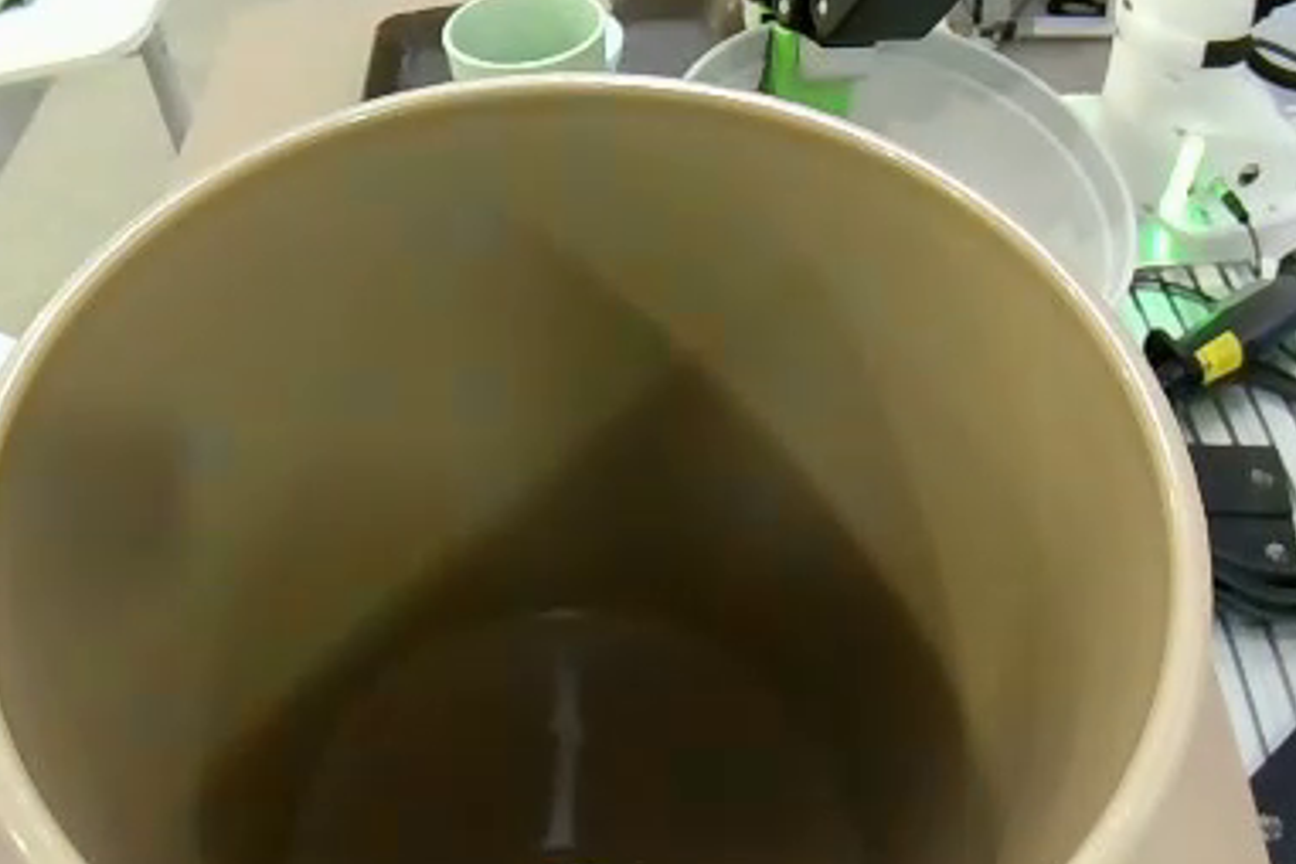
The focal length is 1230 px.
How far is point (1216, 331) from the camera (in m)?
0.79
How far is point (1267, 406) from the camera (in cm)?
79.2
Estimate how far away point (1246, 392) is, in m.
0.80
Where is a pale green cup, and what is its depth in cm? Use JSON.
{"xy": [518, 28], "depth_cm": 63.7}
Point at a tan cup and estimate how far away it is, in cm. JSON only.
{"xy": [556, 477], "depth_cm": 15.3}
